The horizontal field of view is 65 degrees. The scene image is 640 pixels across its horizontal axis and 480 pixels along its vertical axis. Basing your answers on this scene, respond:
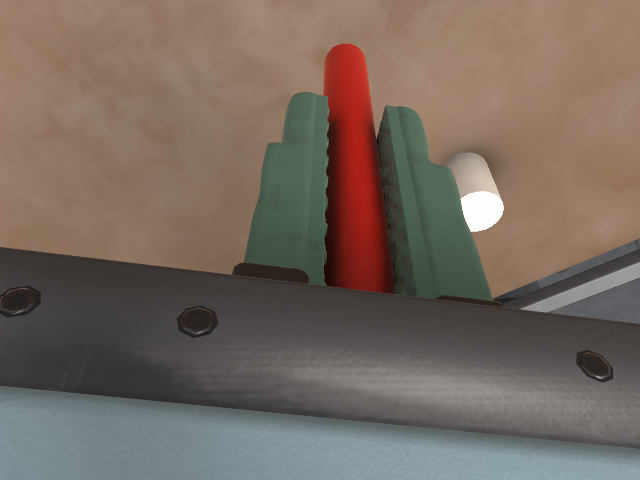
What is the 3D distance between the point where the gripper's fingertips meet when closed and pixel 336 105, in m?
0.009

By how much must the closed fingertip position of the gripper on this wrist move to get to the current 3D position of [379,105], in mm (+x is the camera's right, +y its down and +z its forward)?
(33, -63, 210)

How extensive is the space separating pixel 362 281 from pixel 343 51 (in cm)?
11.6

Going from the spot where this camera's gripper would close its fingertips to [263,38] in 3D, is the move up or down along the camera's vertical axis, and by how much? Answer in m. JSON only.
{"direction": "up", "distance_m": 0.099}

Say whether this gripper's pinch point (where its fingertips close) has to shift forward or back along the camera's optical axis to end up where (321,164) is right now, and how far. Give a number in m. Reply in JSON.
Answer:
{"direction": "back", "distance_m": 0.034}

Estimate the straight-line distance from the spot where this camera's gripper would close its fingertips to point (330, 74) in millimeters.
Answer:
34

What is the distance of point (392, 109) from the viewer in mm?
141

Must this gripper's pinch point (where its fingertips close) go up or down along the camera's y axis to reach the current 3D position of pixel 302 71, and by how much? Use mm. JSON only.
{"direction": "up", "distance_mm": 82}

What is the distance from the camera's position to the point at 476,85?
0.348 metres

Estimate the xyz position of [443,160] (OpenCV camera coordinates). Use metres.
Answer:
(0.095, -0.061, 0.388)

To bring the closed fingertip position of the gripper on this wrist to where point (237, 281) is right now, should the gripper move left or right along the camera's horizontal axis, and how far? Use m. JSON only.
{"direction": "left", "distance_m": 0.020}

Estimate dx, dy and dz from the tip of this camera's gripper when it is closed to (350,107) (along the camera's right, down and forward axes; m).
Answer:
(0.000, -0.007, -0.001)

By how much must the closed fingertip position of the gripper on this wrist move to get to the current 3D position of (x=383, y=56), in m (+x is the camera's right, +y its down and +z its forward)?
(0.033, -0.089, 0.187)

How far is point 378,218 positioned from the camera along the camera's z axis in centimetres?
11.2

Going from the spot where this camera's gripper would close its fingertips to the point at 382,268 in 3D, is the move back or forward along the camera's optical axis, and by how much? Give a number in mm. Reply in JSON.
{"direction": "back", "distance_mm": 50}

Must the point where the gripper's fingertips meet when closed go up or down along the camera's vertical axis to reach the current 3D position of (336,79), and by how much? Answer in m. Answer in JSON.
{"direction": "up", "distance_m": 0.020}

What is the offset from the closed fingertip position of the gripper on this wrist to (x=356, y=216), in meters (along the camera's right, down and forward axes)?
(-0.001, 0.027, -0.040)

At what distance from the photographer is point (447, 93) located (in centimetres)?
35.2
